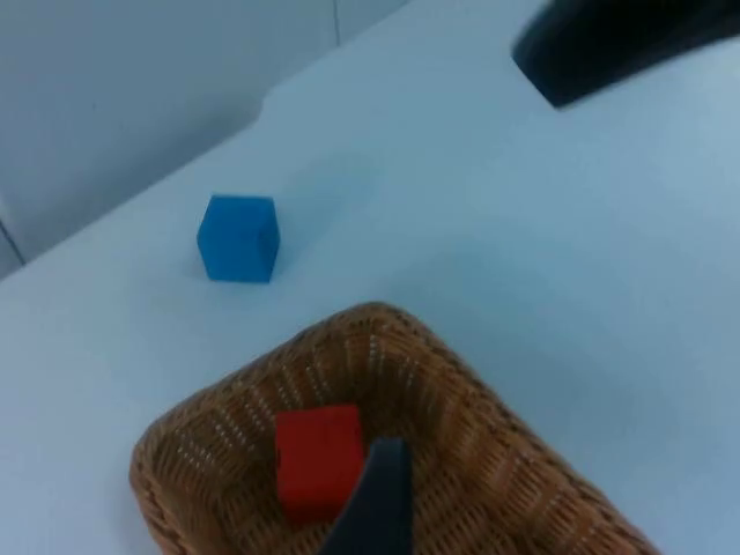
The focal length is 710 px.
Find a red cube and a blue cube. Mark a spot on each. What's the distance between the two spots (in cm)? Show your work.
Red cube: pixel (315, 461), depth ≈ 40.2 cm
Blue cube: pixel (239, 239), depth ≈ 54.0 cm
Difference across the image ≈ 15.2 cm
Depth difference = 54.0 - 40.2 = 13.8 cm
Total distance = √(difference across the image² + depth difference²) = √(15.2² + 13.8²) = 20.5 cm
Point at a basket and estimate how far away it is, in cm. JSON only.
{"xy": [486, 417], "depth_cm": 42.1}
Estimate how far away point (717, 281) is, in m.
0.556
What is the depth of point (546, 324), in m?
0.536
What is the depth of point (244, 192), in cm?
65.4
